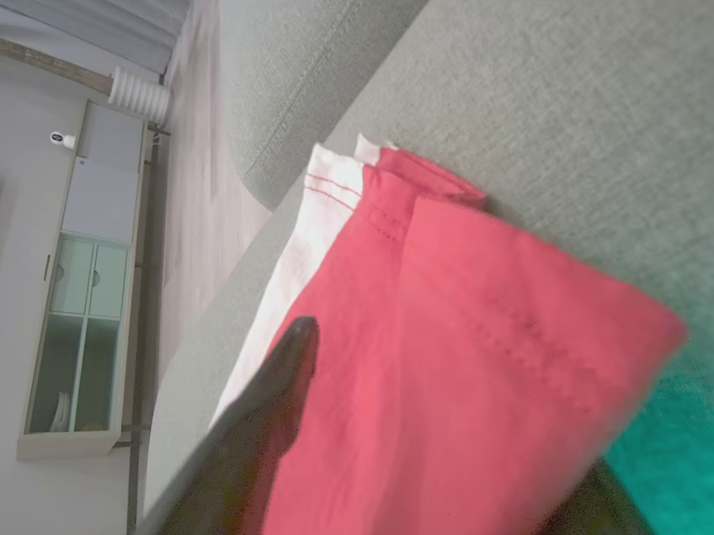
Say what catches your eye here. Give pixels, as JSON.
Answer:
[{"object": "blurred garment", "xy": [458, 362]}]

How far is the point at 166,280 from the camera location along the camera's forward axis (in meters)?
2.239

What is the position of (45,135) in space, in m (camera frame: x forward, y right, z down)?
(2.717, -1.921, -0.811)

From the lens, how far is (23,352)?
6.726 ft

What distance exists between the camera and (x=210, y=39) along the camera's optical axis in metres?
2.428

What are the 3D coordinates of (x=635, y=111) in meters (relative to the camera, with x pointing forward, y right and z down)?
(0.081, 0.057, -0.032)

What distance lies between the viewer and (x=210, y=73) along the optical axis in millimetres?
2241

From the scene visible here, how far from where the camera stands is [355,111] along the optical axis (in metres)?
0.206

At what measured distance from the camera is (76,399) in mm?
1829

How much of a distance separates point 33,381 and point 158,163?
5.560 feet

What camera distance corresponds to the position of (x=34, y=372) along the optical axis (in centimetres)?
178.9

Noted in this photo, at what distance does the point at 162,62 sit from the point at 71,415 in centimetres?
299.5

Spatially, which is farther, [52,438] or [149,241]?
[149,241]

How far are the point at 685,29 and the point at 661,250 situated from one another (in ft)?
0.146

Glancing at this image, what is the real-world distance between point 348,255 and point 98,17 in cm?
413.0

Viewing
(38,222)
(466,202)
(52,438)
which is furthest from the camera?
(38,222)

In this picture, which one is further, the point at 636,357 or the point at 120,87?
the point at 120,87

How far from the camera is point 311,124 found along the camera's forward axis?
38.3cm
